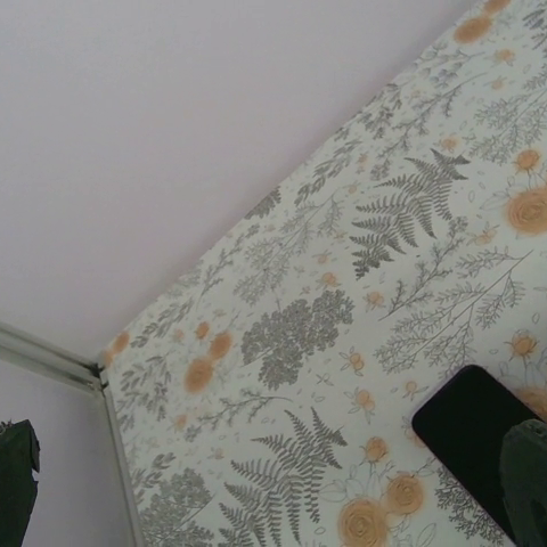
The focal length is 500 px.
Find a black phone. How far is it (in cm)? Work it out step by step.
Pixel: (472, 410)
Opposite edges: (457, 480), (532, 411)
Size in pixels = sqrt((532 - 457)**2 + (480 - 411)**2) = 102 px
True size ~ 7.0 cm
Distance = focal length * true size / size in pixels = 500 * 7.0 / 102 = 34.3 cm
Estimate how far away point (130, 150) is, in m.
0.533
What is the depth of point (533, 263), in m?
0.390
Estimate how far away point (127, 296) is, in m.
0.651
